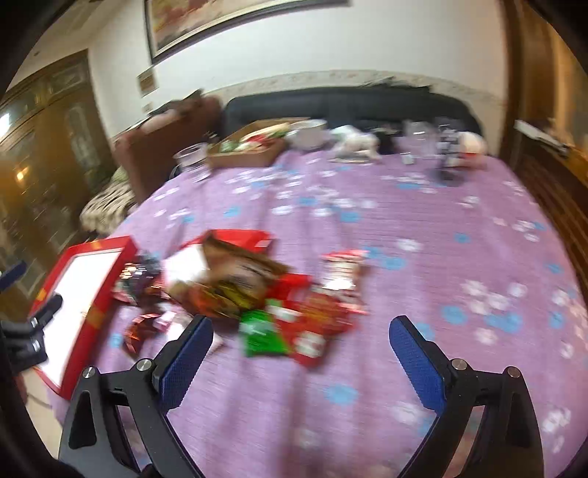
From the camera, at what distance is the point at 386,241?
26.2cm

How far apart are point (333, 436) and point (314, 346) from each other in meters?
0.074

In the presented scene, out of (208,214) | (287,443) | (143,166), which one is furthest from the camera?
(143,166)

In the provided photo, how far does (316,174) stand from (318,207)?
0.110 metres

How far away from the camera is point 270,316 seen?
191mm

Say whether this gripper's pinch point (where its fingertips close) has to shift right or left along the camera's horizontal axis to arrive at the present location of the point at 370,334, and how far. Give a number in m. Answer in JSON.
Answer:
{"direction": "right", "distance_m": 0.060}

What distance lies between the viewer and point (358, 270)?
0.236 meters

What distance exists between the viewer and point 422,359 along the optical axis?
0.072 metres

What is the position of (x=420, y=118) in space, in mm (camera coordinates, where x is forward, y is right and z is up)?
(1070, 747, 834)

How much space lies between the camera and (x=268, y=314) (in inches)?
7.67

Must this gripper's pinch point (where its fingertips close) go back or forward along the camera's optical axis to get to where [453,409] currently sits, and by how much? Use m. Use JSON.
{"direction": "back", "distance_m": 0.087}

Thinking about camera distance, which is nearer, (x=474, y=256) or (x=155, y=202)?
(x=474, y=256)

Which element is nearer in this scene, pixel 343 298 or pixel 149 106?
pixel 343 298

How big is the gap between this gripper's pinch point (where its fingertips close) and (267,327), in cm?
6.6

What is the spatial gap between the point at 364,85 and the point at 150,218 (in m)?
1.582

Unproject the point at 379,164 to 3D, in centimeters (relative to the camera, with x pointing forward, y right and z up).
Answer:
(42.3, 16.3, 18.2)

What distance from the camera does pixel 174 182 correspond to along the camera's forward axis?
47.2 centimetres

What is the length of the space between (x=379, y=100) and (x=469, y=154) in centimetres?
106.5

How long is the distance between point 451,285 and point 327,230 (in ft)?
0.542

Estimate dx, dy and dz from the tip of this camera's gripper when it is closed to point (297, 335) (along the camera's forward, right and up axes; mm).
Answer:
(34, -3, -26)

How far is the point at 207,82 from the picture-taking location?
144.6 centimetres

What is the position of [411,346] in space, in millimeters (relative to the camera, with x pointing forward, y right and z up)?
(83, 48, -40)

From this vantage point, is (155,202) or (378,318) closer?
(378,318)

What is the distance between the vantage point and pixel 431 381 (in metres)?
0.062

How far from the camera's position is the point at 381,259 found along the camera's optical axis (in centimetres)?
24.3

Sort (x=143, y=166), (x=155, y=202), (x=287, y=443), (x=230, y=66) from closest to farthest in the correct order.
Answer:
(x=287, y=443), (x=155, y=202), (x=143, y=166), (x=230, y=66)
